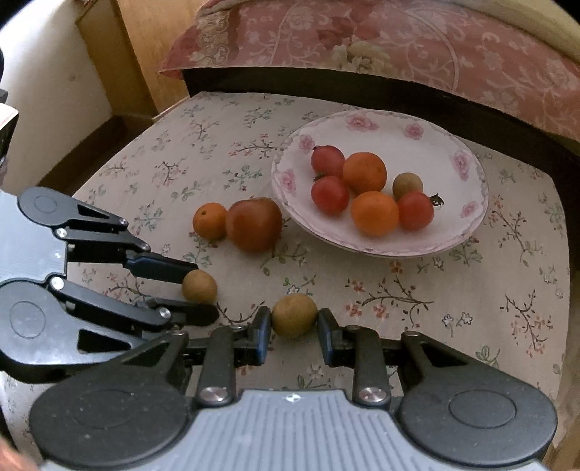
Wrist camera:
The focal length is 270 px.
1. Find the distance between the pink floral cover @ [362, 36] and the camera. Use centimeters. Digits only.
23.8
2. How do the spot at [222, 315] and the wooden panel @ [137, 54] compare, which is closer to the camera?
spot at [222, 315]
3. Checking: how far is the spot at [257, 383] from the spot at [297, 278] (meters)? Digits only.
0.079
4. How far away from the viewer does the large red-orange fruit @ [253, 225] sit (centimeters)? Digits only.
18.5
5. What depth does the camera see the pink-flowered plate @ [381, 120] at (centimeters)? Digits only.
25.2
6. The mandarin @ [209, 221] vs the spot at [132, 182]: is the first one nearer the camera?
yes
